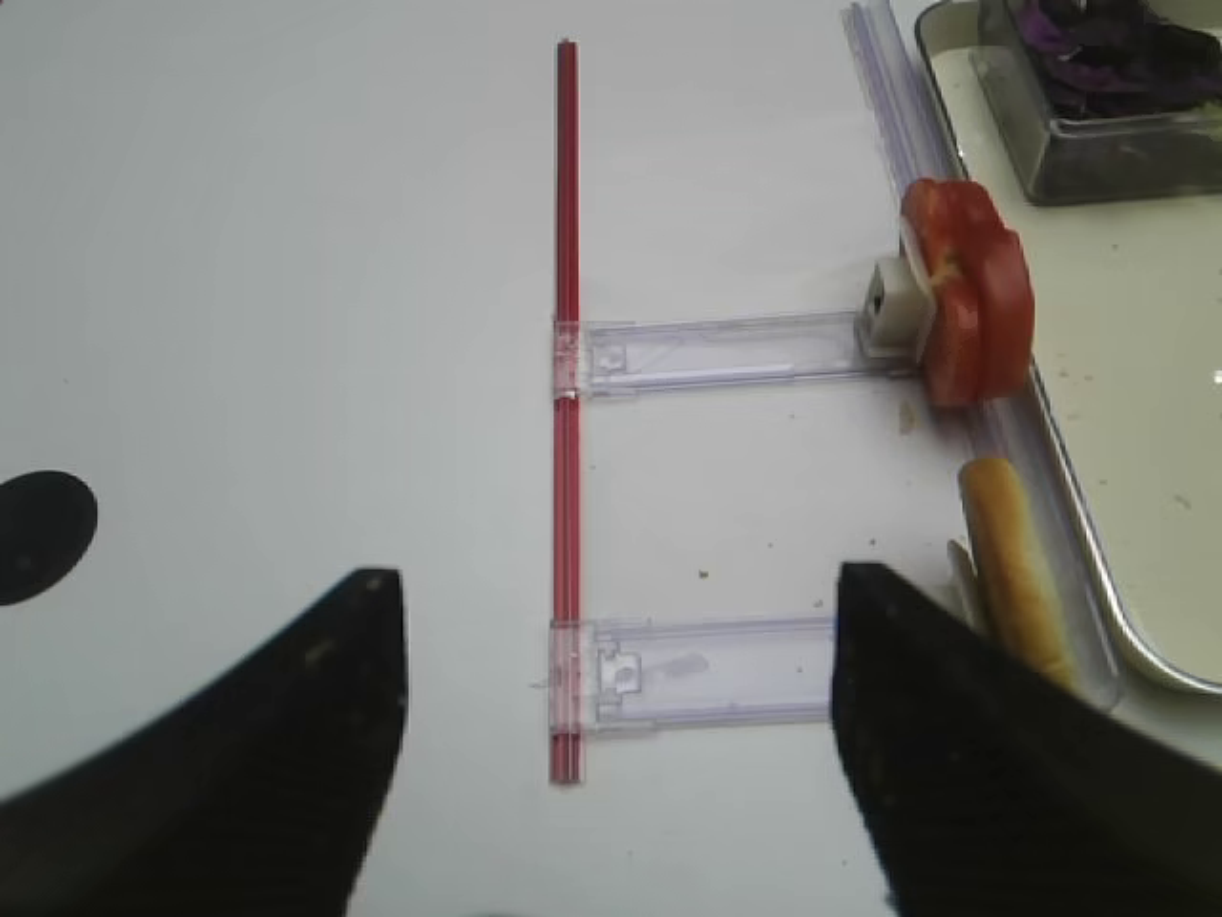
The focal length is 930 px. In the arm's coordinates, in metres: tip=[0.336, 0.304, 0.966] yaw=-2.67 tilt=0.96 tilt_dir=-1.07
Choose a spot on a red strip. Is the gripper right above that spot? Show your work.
Red strip: pixel (568, 501)
Spot straight below the gripper: (639, 871)
Error right in the picture ≈ -0.024 m
Error up in the picture ≈ 0.133 m
Picture right, in the arm's axes = (cos(yaw), sin(yaw)) = (cos(-2.67), sin(-2.67)) = (-0.891, -0.454)
Picture up, in the arm's axes = (-sin(yaw), cos(yaw)) = (0.454, -0.891)
Move = error right * picture right + error up * picture up = -0.024 * (-0.891, -0.454) + 0.133 * (0.454, -0.891) = (0.082, -0.108) m
New position = tip + move = (0.336, 0.304) + (0.082, -0.108) = (0.418, 0.196) m
Length of the move = sqrt(0.082^2 + (-0.108)^2) = 0.136 m
Lined up (within 0.02 m)? 0.136 >= 0.02, so no
